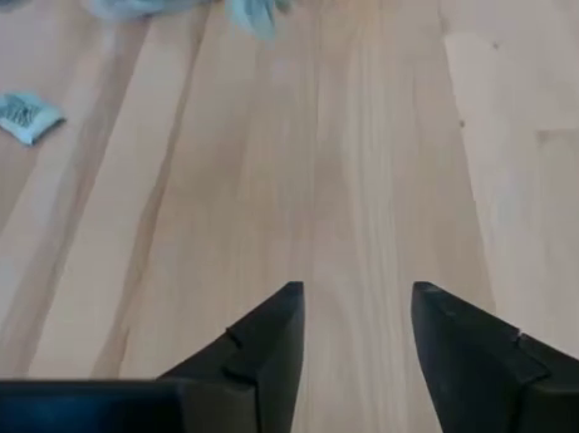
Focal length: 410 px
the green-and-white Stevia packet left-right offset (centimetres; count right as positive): -22.3
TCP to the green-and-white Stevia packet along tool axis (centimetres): 20.0
